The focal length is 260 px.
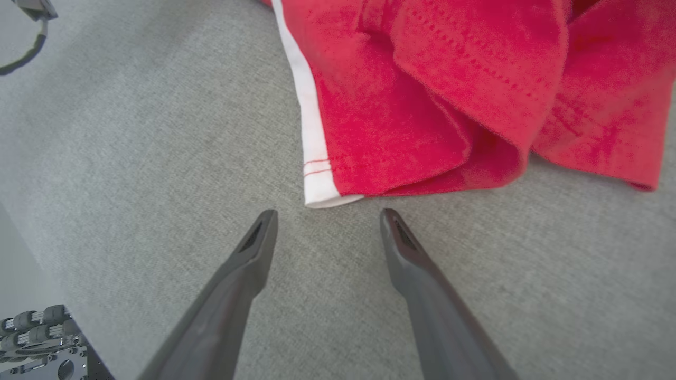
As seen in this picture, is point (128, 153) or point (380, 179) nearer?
point (380, 179)

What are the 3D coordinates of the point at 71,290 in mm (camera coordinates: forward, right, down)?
(122, -132, 51)

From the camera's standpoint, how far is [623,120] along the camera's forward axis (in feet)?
0.251

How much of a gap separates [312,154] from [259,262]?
0.154ft

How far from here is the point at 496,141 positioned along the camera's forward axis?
83 millimetres

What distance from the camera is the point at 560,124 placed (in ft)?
0.273

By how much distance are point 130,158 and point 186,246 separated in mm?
63

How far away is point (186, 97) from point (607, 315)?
0.656ft

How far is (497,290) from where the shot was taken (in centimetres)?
8.6

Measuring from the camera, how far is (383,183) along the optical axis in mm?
97

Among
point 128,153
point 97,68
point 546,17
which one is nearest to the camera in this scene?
point 546,17

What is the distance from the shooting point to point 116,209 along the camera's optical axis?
12.7cm

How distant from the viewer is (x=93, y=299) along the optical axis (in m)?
0.118

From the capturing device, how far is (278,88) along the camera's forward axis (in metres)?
0.127

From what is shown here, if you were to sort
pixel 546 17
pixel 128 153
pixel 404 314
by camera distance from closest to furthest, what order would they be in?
pixel 546 17 < pixel 404 314 < pixel 128 153

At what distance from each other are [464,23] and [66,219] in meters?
0.202

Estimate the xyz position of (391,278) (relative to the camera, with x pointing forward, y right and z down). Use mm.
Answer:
(87, 18, 30)

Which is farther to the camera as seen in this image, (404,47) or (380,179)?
(380,179)

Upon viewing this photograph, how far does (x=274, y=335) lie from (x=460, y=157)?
92 mm

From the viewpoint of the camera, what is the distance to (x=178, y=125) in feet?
0.437

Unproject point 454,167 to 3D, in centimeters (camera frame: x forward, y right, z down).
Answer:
(8.9, 4.0, -0.7)

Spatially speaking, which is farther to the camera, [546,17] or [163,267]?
[163,267]

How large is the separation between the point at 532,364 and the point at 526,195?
0.184 ft
